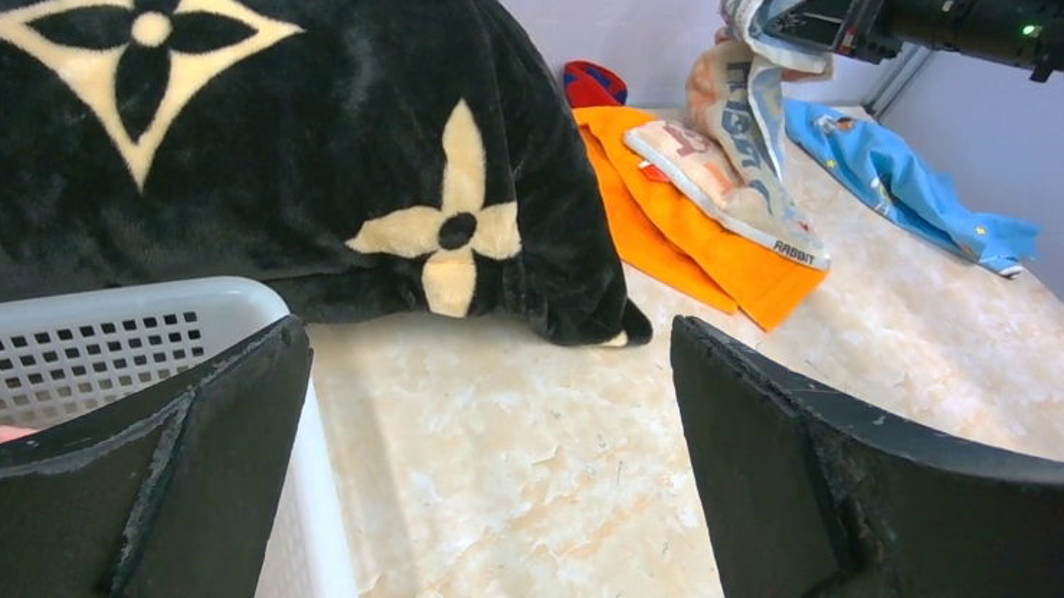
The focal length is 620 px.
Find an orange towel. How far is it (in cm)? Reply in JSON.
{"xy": [759, 277], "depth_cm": 58.2}
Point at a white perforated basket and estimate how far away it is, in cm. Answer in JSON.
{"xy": [13, 363], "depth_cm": 32.4}
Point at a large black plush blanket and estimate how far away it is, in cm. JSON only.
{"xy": [183, 107], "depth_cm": 32.9}
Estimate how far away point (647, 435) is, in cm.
46.6
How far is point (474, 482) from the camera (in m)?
0.417
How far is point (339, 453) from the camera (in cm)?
41.2
